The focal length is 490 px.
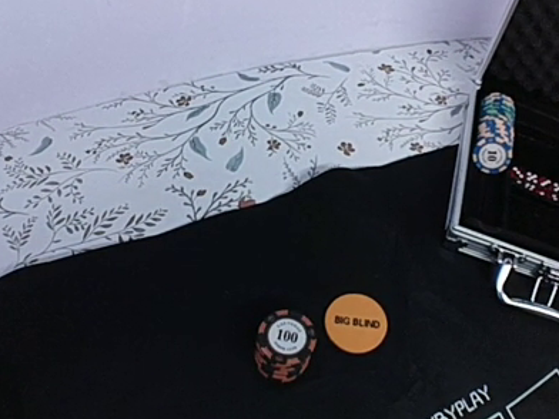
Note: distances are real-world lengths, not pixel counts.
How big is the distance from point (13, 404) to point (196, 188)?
237mm

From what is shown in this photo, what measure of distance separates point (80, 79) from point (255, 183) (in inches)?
8.24

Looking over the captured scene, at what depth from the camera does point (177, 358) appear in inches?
13.30

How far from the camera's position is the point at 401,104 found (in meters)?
0.51

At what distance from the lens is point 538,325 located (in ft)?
1.20

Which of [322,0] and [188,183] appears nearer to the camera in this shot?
[188,183]

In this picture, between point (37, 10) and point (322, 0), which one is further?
point (322, 0)

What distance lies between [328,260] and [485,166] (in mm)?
191

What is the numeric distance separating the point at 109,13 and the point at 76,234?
20.1cm

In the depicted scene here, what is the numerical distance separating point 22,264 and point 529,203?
1.552 feet

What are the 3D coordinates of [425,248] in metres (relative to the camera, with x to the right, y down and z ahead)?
(0.125, 0.034, 0.403)

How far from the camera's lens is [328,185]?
1.401 feet

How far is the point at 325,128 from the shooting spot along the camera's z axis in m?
0.48

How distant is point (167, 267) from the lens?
0.38m

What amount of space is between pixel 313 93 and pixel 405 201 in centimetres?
16.3

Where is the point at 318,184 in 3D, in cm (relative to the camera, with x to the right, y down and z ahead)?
(3.4, -2.2, 42.6)

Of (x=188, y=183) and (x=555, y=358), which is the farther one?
(x=188, y=183)

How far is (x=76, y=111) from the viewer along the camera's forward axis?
472mm

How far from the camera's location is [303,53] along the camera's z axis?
0.54m

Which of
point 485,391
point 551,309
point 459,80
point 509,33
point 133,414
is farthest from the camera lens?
point 459,80

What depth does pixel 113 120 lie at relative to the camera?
46.8cm

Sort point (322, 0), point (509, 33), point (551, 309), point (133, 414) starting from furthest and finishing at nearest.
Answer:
1. point (322, 0)
2. point (509, 33)
3. point (551, 309)
4. point (133, 414)

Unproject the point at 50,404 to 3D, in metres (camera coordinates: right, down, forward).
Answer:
(-0.169, 0.139, 0.309)
